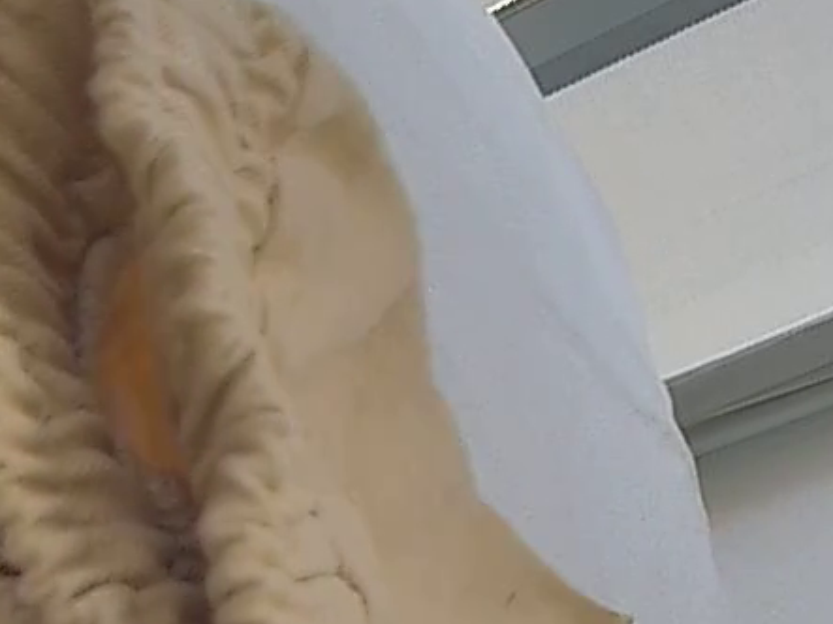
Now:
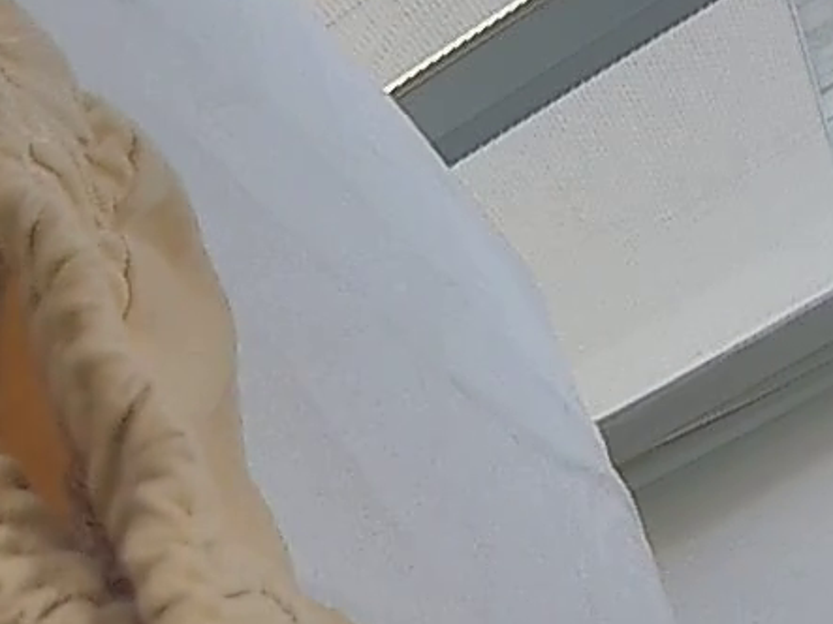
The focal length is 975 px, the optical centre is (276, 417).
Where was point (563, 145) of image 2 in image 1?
[648, 99]
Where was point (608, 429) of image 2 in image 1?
[671, 390]
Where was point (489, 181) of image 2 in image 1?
[572, 124]
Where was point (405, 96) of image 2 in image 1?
[503, 19]
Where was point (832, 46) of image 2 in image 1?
out of view
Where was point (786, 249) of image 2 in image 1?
out of view
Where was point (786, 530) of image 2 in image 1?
[828, 526]
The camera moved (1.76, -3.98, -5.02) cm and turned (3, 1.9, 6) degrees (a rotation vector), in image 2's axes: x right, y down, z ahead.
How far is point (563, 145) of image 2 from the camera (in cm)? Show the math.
Same point in image 1: (648, 99)
Lens distortion: too large to triangulate
Depth ≈ 162.6 cm
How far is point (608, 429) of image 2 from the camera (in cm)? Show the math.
Same point in image 1: (671, 390)
Lens distortion: too large to triangulate
Depth ≈ 212.4 cm
